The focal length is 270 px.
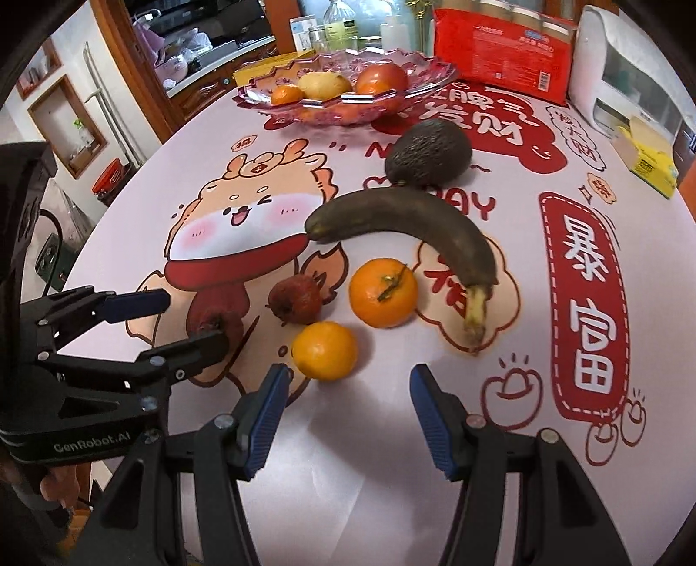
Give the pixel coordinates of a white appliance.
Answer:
(627, 82)

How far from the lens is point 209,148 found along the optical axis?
31.0cm

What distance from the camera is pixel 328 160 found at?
24.1 cm

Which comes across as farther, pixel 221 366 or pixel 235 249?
pixel 235 249

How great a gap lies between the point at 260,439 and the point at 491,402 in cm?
12.6

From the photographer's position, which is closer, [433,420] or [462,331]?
[433,420]

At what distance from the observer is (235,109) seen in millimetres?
375

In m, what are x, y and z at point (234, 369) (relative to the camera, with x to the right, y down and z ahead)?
(-0.075, 0.046, 0.160)

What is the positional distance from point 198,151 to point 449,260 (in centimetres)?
38.9

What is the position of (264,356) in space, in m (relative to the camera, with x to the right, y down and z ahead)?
(-0.054, 0.036, 0.161)

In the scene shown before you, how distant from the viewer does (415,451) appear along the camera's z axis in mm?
126

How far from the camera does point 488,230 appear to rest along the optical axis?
0.181 m

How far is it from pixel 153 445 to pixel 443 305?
0.538 ft

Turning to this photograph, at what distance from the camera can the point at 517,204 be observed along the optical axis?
7.46 inches

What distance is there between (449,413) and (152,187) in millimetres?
448

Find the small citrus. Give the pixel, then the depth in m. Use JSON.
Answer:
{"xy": [324, 350], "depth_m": 0.131}

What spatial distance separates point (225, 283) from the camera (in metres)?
0.191

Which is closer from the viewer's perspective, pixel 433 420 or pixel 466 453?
pixel 466 453

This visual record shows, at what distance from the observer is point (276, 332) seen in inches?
6.60
